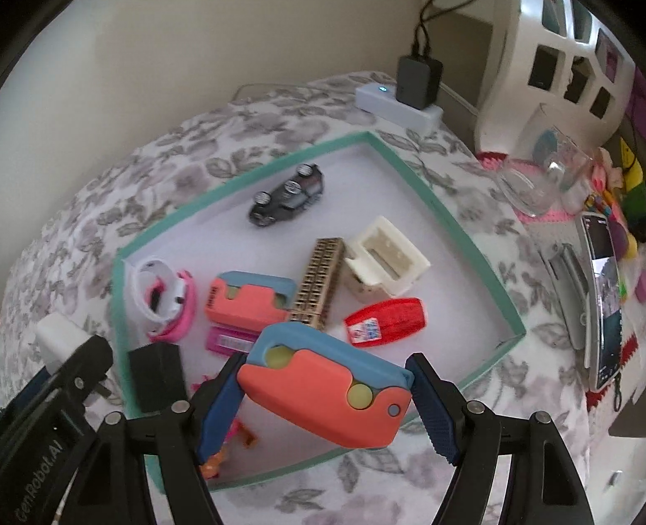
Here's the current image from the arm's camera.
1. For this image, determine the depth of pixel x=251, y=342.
164 mm
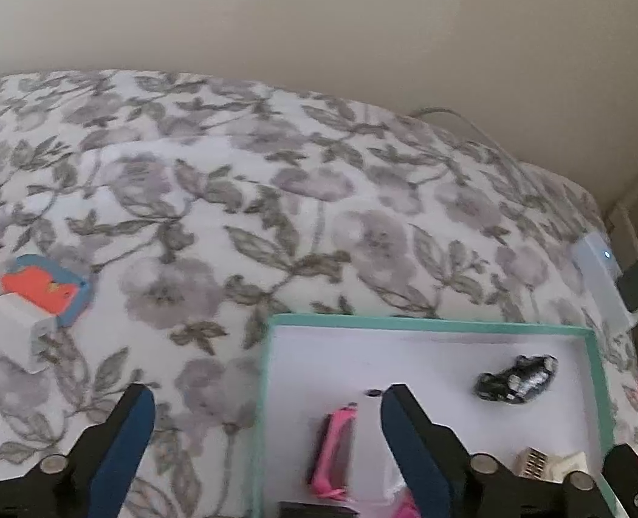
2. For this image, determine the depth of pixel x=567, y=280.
338 mm
